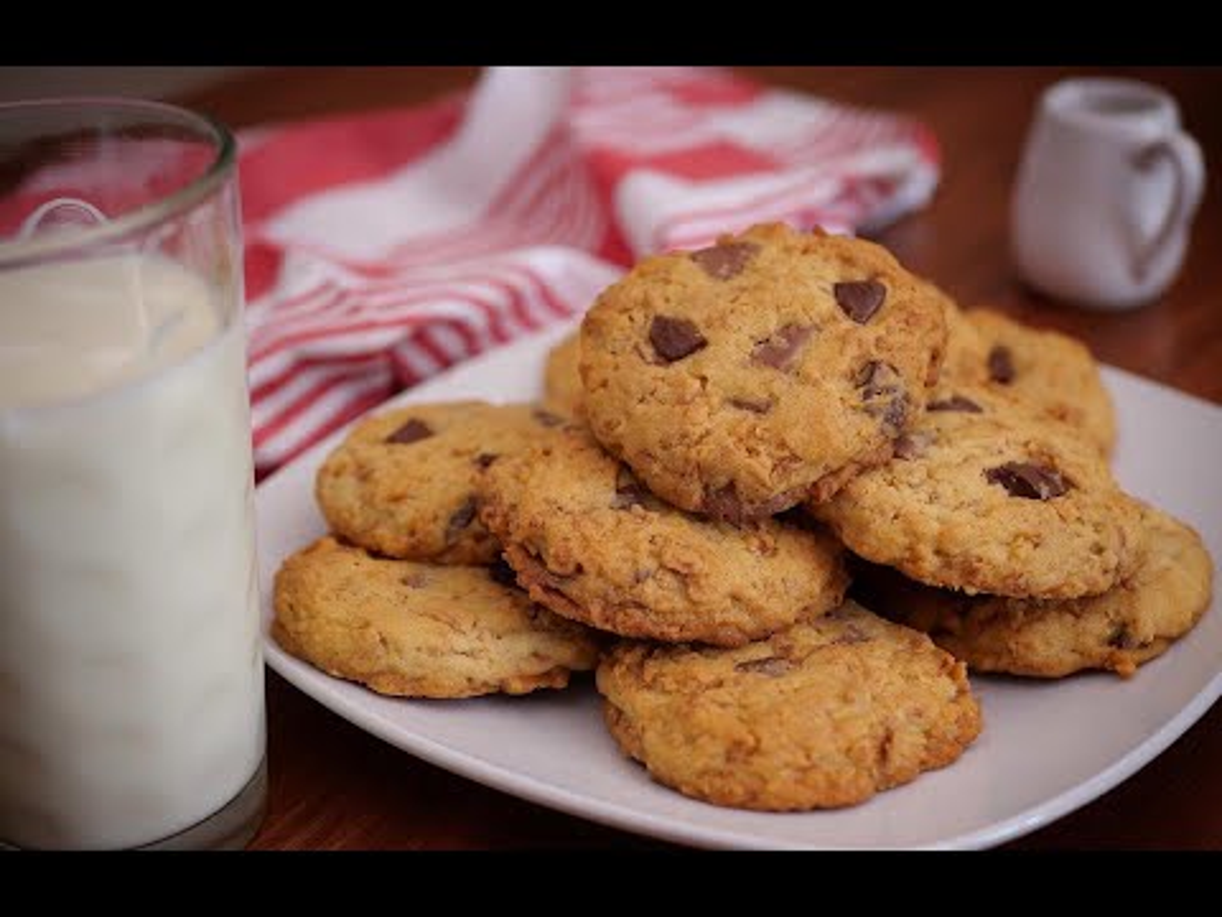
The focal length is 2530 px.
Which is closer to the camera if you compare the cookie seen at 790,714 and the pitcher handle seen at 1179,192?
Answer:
the cookie
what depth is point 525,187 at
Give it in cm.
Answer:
81.2 centimeters
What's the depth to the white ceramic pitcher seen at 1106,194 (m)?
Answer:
0.746 meters
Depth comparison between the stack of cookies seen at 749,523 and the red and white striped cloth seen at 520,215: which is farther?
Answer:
the red and white striped cloth
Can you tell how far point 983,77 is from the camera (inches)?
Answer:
35.8 inches
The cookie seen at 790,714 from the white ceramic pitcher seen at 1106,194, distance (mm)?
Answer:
284 millimeters
